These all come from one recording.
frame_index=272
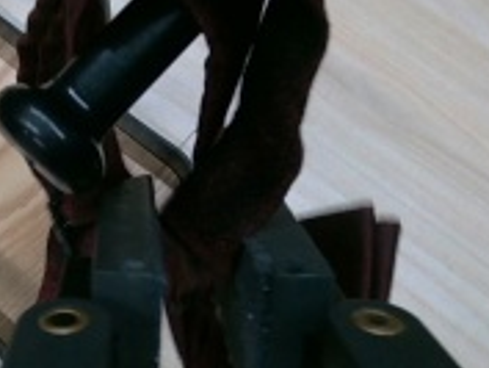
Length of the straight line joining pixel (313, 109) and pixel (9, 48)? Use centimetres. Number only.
13.7

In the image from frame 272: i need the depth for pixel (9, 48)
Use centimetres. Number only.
24.8

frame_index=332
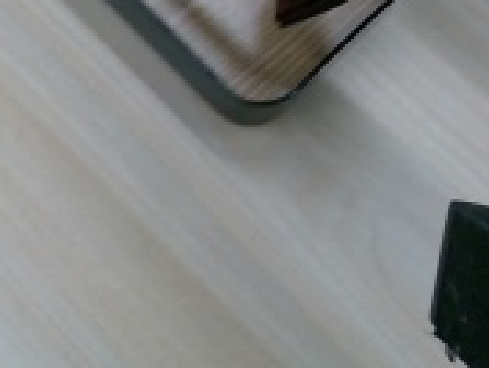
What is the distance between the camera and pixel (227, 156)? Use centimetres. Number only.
25.3

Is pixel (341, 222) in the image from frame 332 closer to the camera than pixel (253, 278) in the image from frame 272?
No

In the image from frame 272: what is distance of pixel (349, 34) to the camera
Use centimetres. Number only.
29.1

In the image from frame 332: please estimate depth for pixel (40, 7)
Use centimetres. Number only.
25.4

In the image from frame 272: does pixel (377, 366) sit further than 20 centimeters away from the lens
No

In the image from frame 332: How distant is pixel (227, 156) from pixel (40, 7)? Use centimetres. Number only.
10.6

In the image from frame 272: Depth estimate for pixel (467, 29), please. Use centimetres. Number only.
30.3

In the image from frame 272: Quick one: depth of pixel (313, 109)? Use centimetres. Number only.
27.7

